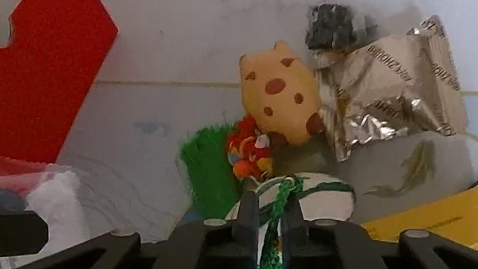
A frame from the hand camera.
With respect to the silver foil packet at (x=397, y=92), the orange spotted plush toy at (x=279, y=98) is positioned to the left in the frame.
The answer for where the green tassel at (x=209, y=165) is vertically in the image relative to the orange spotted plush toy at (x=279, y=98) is down.
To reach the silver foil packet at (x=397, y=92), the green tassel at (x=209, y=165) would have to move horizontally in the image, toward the right.
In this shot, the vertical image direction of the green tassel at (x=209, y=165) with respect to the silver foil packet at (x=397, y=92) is down.
